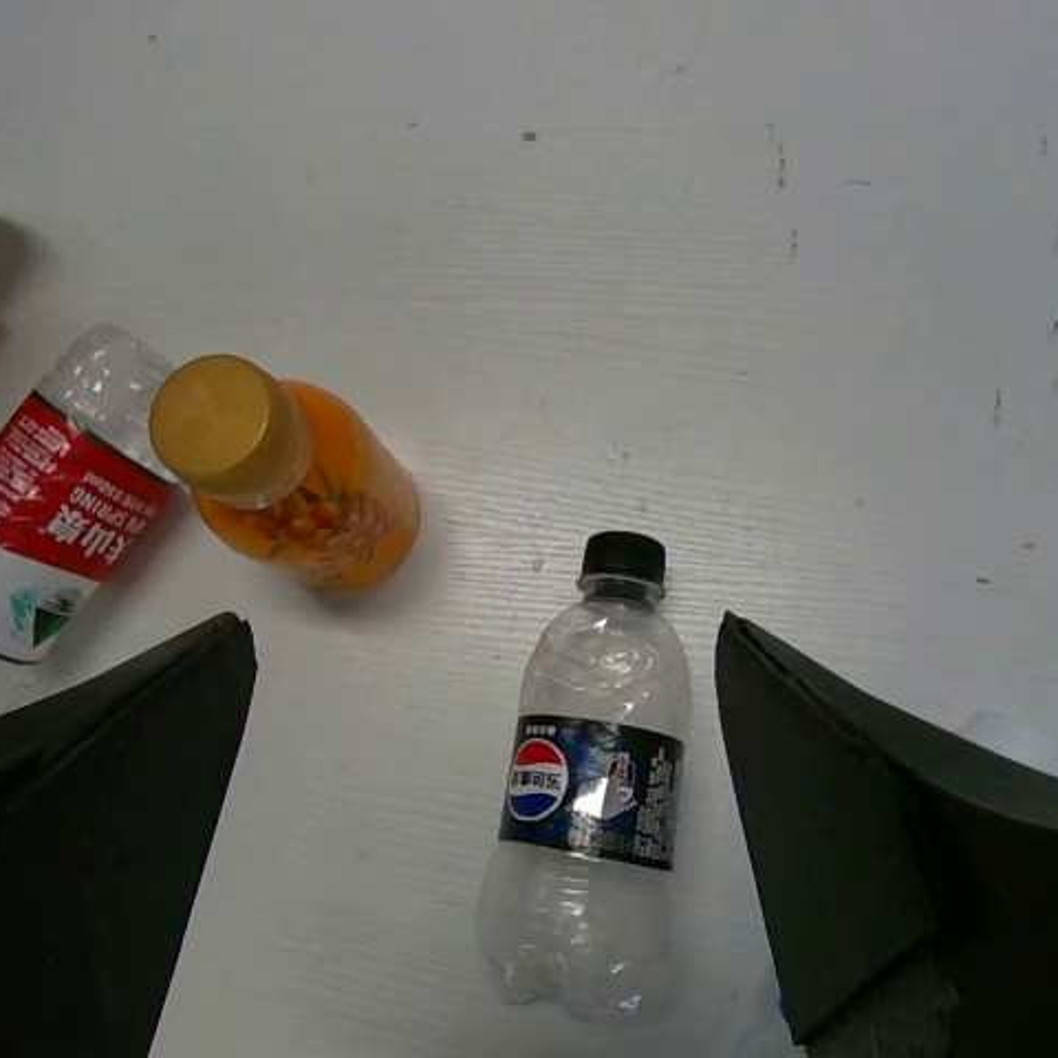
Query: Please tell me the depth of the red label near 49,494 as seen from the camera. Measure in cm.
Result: 31.6
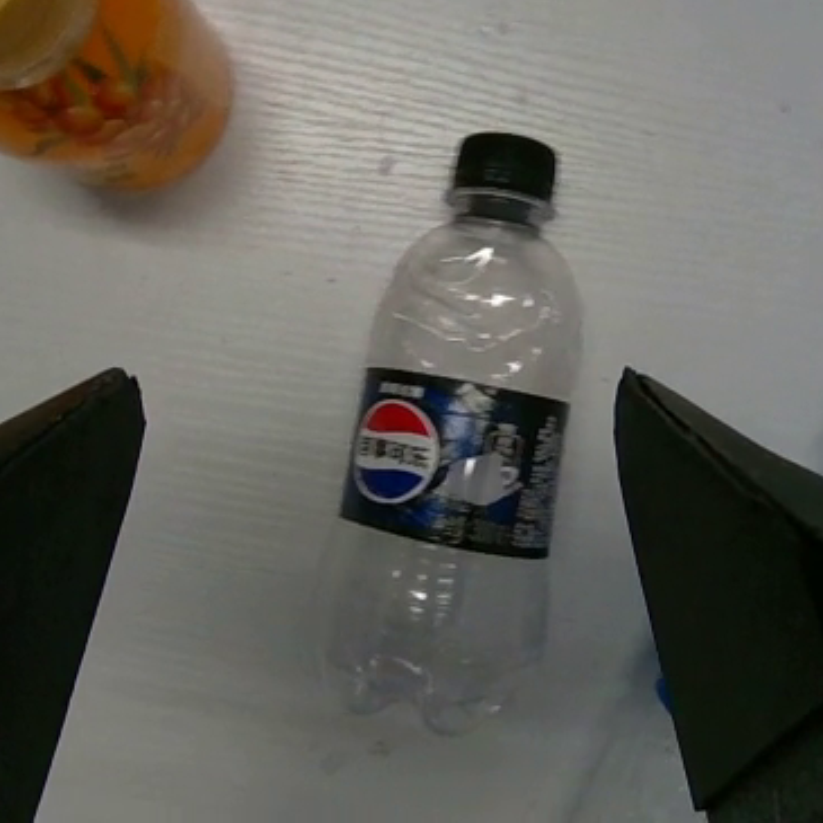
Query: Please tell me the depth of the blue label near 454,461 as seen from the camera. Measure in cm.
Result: 21.8
